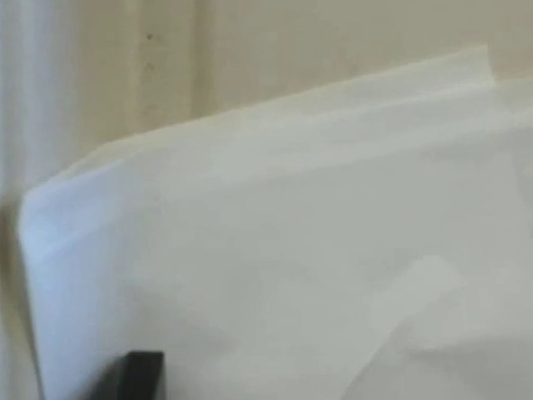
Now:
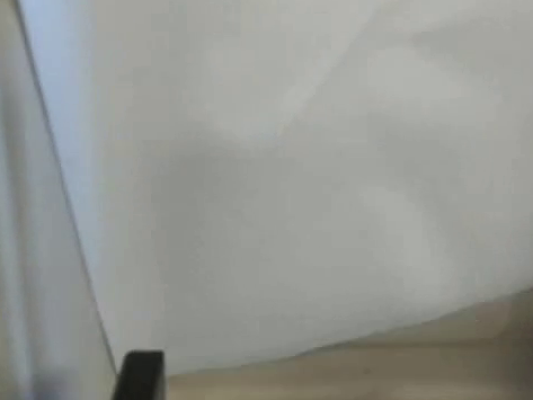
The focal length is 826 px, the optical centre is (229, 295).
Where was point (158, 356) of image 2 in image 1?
on the gripper
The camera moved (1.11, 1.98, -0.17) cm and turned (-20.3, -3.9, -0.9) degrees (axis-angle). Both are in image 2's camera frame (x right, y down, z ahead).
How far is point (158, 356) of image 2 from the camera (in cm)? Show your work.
Same point in image 1: it moves with the camera, so can't triangulate
Estimated depth ≈ 15.1 cm
